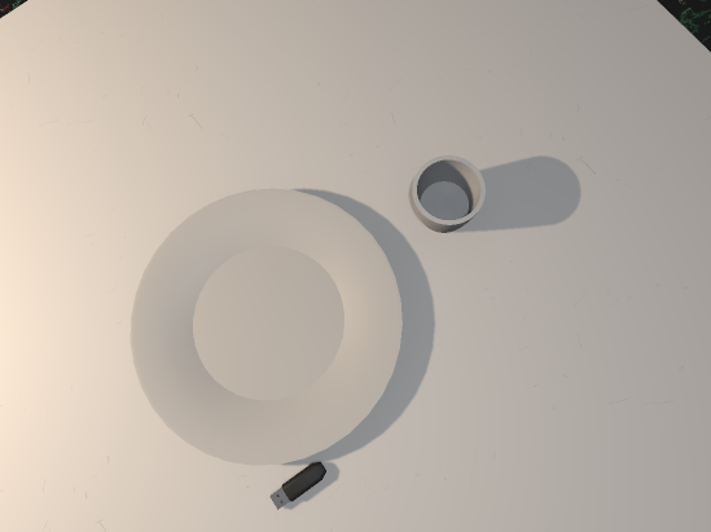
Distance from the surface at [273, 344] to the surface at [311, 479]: 4.4 inches
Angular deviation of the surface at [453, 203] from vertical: 90 deg
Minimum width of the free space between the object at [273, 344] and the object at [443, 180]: 1.6 inches
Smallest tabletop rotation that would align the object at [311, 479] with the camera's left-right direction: 35 deg
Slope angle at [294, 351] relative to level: 0 deg
